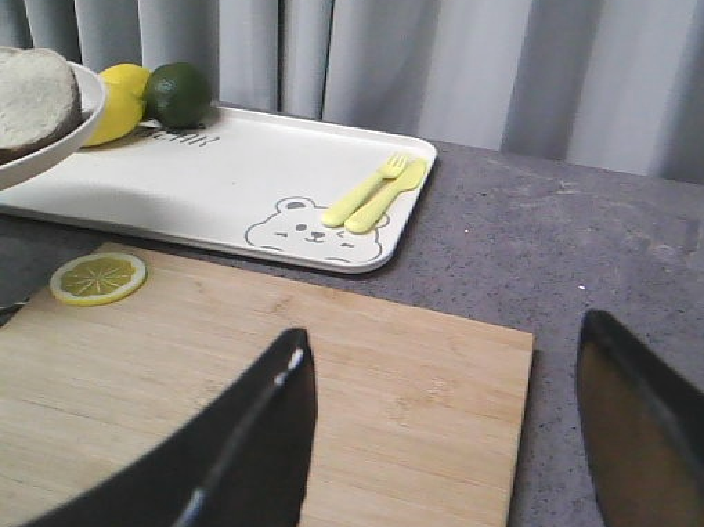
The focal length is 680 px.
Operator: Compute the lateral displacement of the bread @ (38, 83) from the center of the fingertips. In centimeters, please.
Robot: Estimate: 25.7 cm to the left.
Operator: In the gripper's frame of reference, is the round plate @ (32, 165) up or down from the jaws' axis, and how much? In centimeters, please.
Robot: It's 5.8 cm down in the gripper's frame.
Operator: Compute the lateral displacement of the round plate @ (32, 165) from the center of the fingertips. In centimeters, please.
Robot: Estimate: 23.9 cm to the left.
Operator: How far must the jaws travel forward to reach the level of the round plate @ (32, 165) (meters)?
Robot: Looks like 0.276 m.
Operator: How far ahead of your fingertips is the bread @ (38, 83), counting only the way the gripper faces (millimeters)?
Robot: Roughly 327 mm.
